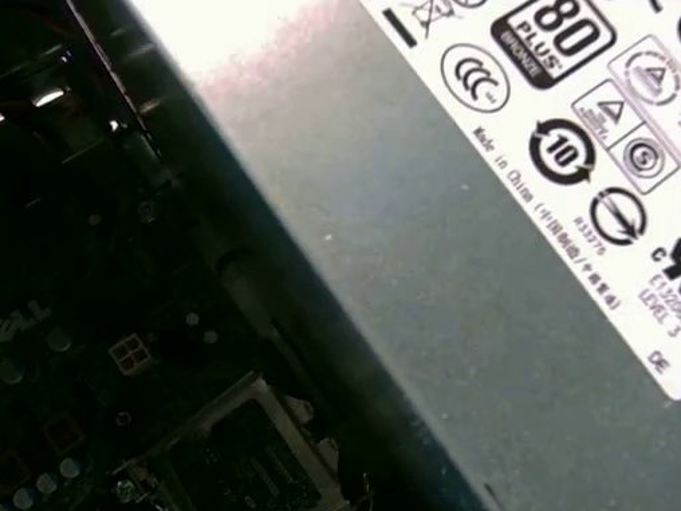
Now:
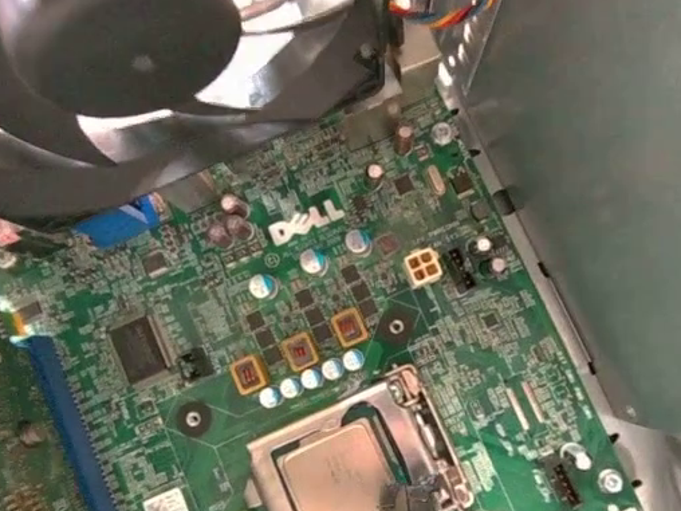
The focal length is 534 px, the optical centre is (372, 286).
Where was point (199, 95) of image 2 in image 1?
out of view
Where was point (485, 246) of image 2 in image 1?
[193, 320]
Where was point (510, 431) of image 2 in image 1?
[260, 500]
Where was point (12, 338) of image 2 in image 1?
out of view
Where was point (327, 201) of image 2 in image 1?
[31, 302]
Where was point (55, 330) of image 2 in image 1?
out of view
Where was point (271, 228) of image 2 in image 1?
out of view
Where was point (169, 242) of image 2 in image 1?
out of view
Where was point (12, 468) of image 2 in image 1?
out of view
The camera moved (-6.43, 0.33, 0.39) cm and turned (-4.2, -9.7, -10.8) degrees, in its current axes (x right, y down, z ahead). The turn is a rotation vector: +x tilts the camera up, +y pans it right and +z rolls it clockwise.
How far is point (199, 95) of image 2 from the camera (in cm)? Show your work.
In image 1: out of view, so can't triangulate
Estimated depth ~ 12.0 cm
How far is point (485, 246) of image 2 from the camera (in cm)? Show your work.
In image 1: (193, 320)
Lens distortion: small
Without the rotation = (193, 320) rotated by (4.2, 9.7, 10.8) degrees = (289, 256)
Disparity in x = 289 - 485 = -196 px
Pixels from centre = 289 - 372 = -83 px
Depth = (focal length * move right - pixels from centre * move ahead) / disparity = (534 * (-6.43) - (-83) * 0.39) / (-196) = (-3433.62 - (-32.37)) / (-196) = -3401.25 / (-196) = 17.4 cm
